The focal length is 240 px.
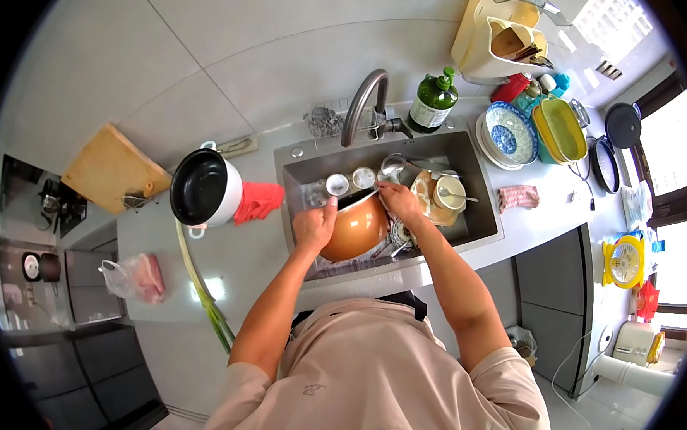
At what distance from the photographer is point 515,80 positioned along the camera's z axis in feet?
1.773

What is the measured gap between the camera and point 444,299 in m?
0.412

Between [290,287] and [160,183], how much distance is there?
60.6 cm

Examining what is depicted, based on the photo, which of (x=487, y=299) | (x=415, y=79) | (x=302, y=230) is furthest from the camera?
(x=415, y=79)

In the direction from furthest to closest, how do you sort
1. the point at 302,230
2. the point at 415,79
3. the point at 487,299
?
the point at 415,79 → the point at 302,230 → the point at 487,299

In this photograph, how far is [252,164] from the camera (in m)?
0.726

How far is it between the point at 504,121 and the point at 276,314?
895mm

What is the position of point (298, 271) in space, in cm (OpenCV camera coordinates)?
(-8.7, 10.8, 44.5)

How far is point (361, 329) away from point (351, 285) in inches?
10.47

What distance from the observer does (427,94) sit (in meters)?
0.547

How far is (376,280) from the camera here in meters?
0.646

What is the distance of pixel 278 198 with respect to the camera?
67.9cm

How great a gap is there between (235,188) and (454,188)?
0.743 meters

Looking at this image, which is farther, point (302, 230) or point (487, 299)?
point (302, 230)

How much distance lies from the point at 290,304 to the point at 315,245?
0.129m

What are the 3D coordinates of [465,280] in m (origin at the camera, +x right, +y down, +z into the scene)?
(0.217, 0.116, 0.371)

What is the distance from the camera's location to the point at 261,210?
2.186 feet

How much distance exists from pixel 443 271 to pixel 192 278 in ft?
2.428

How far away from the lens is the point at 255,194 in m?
0.689

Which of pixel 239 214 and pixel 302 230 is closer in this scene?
pixel 302 230

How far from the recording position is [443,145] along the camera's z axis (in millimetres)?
898

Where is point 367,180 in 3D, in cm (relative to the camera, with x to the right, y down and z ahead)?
(8.6, -12.4, 83.5)
